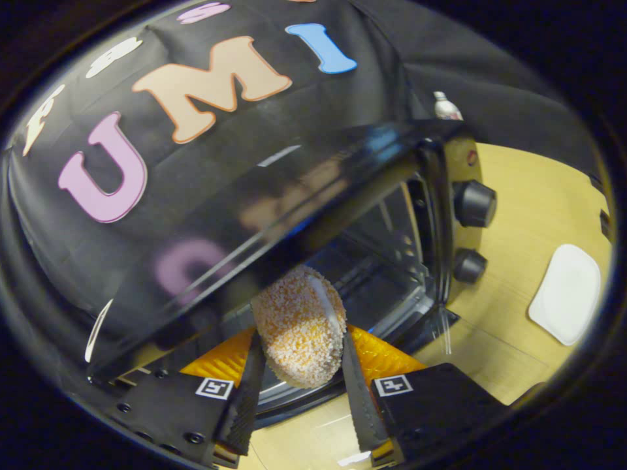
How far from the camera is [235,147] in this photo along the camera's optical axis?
482mm

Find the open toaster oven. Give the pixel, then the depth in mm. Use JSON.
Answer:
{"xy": [398, 241], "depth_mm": 175}

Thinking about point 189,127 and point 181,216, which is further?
point 181,216

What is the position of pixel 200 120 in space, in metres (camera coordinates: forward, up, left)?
(0.406, 0.335, 0.277)

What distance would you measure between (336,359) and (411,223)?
0.11m

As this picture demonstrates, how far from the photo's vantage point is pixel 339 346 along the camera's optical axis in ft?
0.35

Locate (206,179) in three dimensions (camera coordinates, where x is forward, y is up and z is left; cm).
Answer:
(48.5, 16.6, 27.4)

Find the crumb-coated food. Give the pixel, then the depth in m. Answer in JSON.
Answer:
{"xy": [300, 326], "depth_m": 0.109}

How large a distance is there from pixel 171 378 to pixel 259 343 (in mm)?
64

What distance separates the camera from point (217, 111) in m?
0.41

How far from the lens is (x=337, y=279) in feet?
0.82

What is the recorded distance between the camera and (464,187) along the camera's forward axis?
0.332ft

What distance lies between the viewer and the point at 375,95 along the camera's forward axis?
55.9 cm

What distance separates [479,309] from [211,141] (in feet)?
2.08

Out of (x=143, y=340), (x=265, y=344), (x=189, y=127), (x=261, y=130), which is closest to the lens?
(x=143, y=340)

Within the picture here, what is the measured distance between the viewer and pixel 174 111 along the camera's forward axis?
362mm

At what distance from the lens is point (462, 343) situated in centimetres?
14.8

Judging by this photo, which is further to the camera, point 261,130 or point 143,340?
point 261,130

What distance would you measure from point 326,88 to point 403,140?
0.60m

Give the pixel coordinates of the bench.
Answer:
(509, 326)
